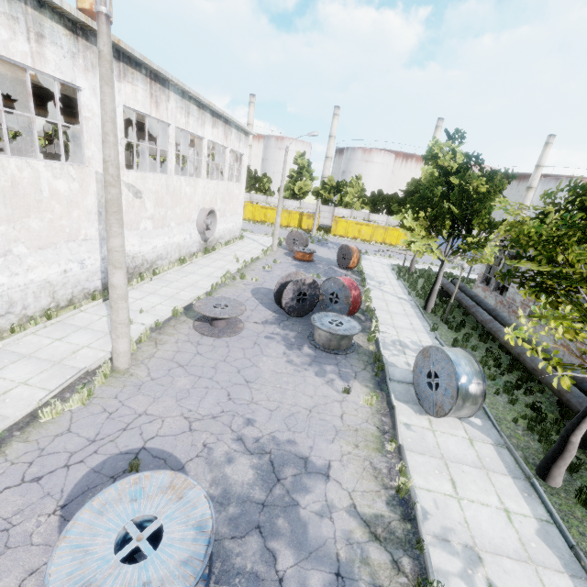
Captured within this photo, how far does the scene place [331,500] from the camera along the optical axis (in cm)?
600

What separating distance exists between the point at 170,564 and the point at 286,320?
10.1 metres

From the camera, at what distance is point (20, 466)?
5.71m

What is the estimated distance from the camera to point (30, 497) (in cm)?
523

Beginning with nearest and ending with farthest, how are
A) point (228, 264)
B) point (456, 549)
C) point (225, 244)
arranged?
point (456, 549) → point (228, 264) → point (225, 244)

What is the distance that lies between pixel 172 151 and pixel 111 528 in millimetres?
17284

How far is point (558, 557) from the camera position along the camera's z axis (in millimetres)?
5621

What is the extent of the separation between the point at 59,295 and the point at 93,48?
9.19 meters

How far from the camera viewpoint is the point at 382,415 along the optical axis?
340 inches

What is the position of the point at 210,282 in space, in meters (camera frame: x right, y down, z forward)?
(-4.81, -0.66, 17.02)

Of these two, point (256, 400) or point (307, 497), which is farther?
point (256, 400)

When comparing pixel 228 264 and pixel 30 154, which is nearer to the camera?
pixel 228 264

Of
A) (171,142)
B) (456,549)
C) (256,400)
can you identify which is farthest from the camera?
(171,142)

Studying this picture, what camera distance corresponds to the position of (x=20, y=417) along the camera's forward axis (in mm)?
6688

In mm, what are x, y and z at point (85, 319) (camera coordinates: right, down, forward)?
(-7863, 989, 11109)

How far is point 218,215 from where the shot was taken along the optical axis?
2439 cm

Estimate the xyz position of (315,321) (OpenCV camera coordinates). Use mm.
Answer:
(914, 1138, 11938)

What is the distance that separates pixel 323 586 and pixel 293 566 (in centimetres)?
52

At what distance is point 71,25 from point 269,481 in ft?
49.3

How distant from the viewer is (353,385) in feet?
32.0

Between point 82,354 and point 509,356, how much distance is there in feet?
56.7

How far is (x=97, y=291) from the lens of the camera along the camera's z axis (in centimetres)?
1251

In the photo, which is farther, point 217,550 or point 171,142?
point 171,142
